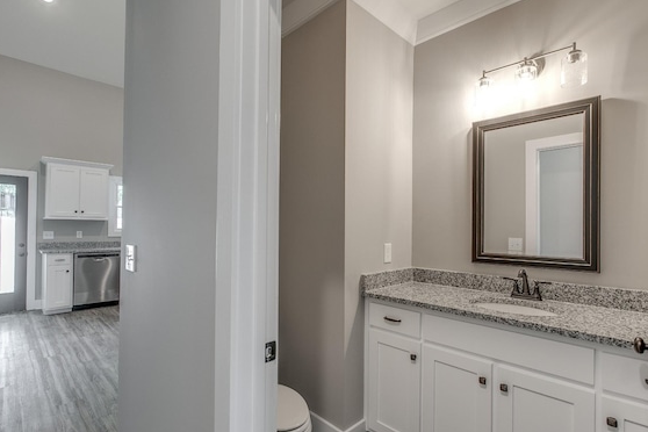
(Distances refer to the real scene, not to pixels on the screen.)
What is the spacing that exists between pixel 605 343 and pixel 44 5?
18.2ft

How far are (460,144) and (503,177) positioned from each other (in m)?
0.36

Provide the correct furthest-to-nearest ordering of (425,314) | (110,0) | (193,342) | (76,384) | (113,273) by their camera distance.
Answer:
(113,273) > (110,0) > (76,384) > (425,314) > (193,342)

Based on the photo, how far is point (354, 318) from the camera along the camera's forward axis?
6.60 feet

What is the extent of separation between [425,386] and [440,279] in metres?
0.75

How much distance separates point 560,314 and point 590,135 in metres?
0.94

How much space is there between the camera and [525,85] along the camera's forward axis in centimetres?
195

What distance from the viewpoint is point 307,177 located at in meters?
2.23

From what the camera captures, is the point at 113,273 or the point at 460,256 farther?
the point at 113,273

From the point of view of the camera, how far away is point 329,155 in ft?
6.78

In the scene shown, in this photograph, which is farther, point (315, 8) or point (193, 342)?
point (315, 8)

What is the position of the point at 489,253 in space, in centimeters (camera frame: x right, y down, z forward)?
(103, 24, 204)

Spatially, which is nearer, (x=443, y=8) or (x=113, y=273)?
(x=443, y=8)

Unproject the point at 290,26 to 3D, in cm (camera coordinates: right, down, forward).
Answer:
(-22, -132, 239)

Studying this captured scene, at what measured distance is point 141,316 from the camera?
1460 millimetres

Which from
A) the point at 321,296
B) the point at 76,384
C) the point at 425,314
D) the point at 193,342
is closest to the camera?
the point at 193,342

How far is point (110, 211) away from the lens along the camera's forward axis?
6007 mm

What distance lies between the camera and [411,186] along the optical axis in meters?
2.44

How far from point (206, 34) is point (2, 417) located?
284cm

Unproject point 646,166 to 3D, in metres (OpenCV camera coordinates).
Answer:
(1.54, -0.23, 1.55)

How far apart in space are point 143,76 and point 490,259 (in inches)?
81.9

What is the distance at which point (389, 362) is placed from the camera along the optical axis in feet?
6.25

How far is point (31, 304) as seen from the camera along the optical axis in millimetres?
5143
